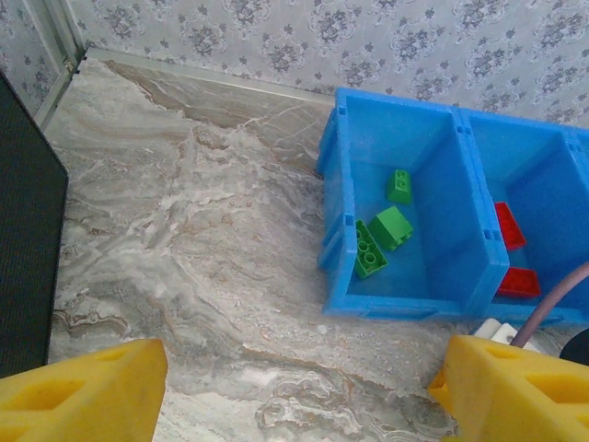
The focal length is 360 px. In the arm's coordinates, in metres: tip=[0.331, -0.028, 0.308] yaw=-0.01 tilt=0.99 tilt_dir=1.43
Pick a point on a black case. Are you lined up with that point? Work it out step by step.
Black case: at (24, 258)
Going straight down, the gripper lands at: (241, 411)
Gap right in the image ≈ -0.192 m
Gap up in the image ≈ 0.104 m
Image right, in the arm's axes = (cos(yaw), sin(yaw)) = (cos(-0.01), sin(-0.01)) = (1.000, -0.010)
Image up, in the arm's axes = (-sin(yaw), cos(yaw)) = (0.010, 1.000)
Move = gap right · image right + gap up · image up = -0.192 · (1.000, -0.010) + 0.104 · (0.010, 1.000) = (-0.191, 0.106) m
Goal = tip + move = (0.331, -0.028) + (-0.191, 0.106) = (0.140, 0.078) m
Length of the move = √((-0.191)² + 0.106²) = 0.218 m
Lined up (within 0.02 m)? 0.218 ≥ 0.02, so no
